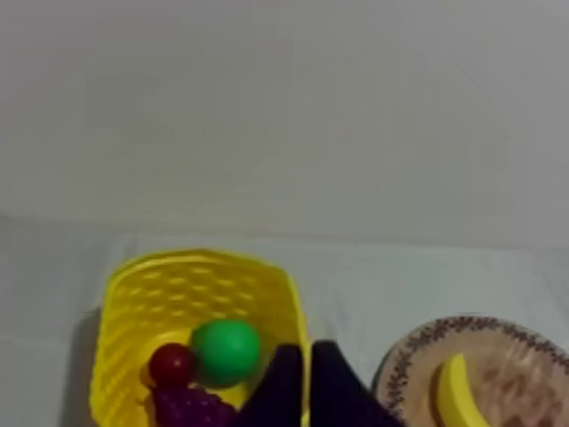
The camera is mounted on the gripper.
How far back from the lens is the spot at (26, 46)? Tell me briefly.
From the lens, the spot at (26, 46) is about 0.569 m away.
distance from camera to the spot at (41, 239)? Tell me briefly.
The estimated depth of the spot at (41, 239) from the camera is 0.688 m.
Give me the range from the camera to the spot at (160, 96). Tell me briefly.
From where the picture was taken, the spot at (160, 96) is about 0.625 m away.
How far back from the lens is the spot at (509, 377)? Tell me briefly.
The spot at (509, 377) sits 0.563 m from the camera.
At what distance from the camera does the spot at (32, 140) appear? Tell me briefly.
From the viewpoint of this photo, the spot at (32, 140) is 0.636 m away.
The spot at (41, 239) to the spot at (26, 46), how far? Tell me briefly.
The straight-line distance between the spot at (41, 239) and the spot at (26, 46) is 0.273 m.
